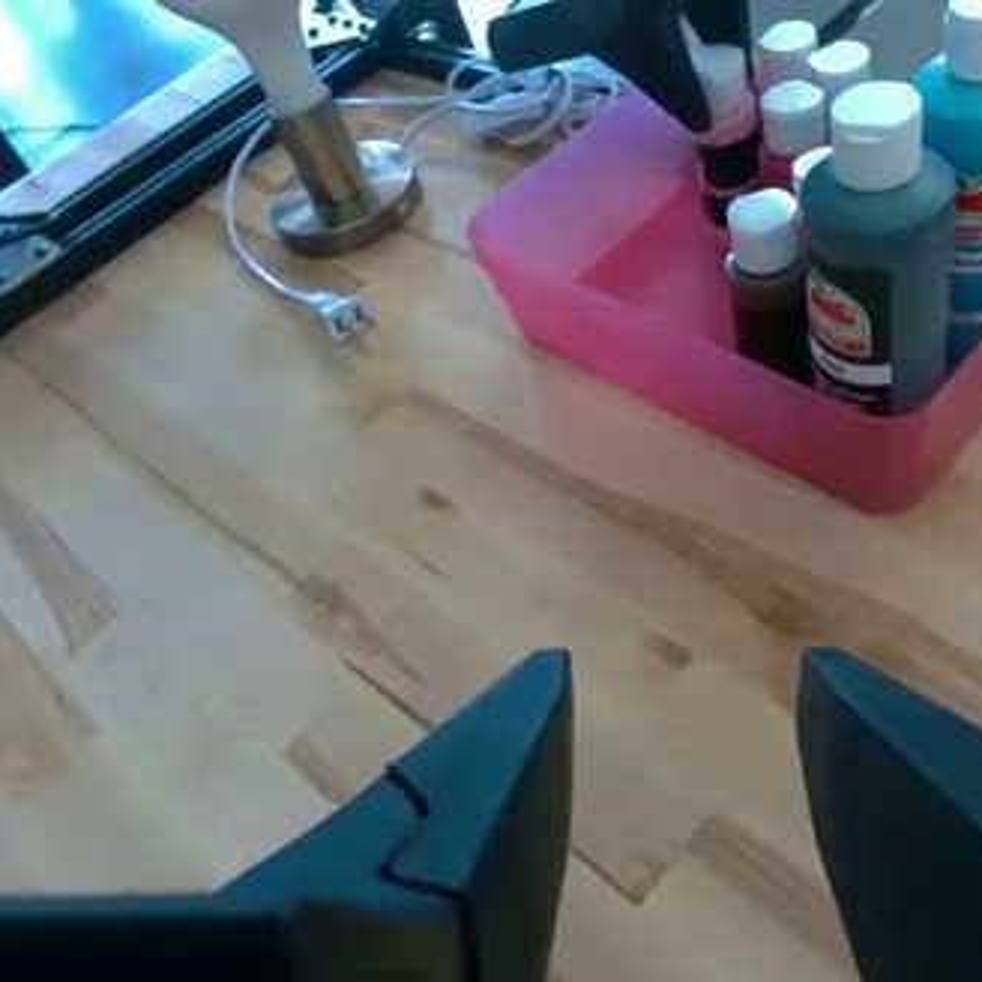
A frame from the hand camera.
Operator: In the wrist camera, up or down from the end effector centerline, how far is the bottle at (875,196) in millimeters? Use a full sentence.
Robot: Viewed through the wrist-mounted camera, the bottle at (875,196) is displaced vertically from the gripper's boresight by 46 millimeters up.
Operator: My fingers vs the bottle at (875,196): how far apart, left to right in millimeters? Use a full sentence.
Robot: Seen from the wrist camera, the bottle at (875,196) is offset from the fingertips by 70 millimeters to the right.
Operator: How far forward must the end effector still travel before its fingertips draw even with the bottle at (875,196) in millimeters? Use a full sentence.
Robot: For the fingertips to be even with the bottle at (875,196), the arm must advance 226 millimeters.
